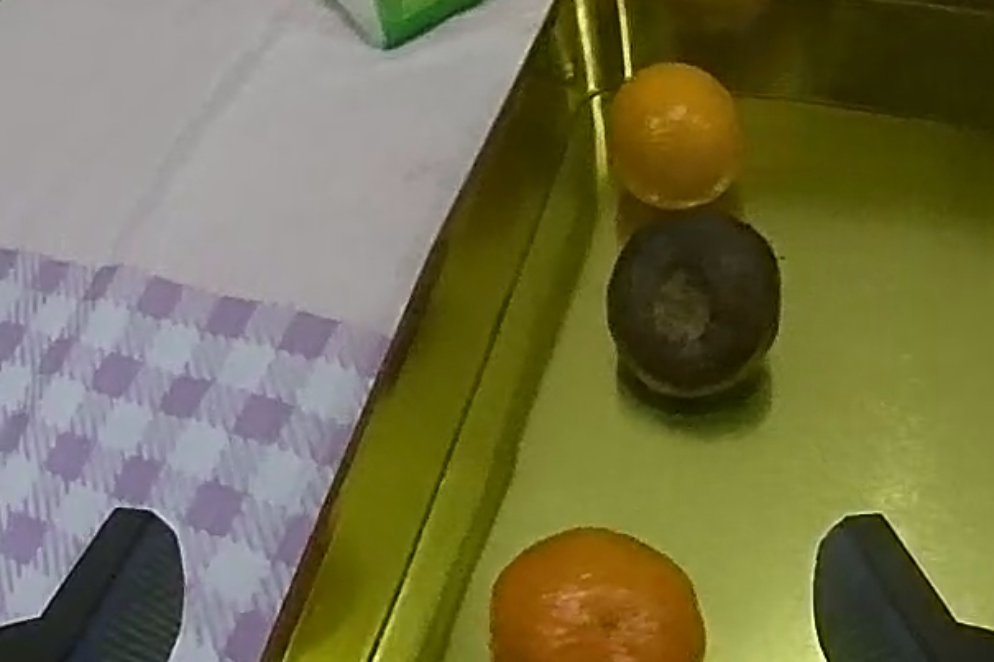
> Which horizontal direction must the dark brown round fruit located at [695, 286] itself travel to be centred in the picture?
left
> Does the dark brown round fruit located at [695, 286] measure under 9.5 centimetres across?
yes
